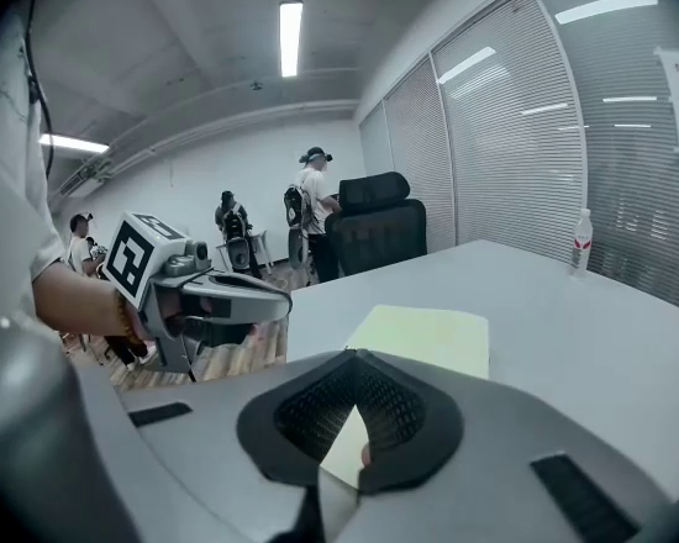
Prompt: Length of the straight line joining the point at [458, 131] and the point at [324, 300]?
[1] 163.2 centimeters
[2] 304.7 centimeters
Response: [1] 163.2 centimeters

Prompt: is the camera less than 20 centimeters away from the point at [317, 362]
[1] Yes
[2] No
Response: [1] Yes

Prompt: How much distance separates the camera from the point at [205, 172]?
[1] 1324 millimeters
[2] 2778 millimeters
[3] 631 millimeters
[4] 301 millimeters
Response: [2] 2778 millimeters

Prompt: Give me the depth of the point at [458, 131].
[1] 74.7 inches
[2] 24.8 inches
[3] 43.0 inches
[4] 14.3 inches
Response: [3] 43.0 inches

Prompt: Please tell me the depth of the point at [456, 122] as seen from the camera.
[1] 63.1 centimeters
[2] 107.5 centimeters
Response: [2] 107.5 centimeters

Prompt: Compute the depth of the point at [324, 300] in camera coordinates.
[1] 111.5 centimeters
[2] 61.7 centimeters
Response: [2] 61.7 centimeters

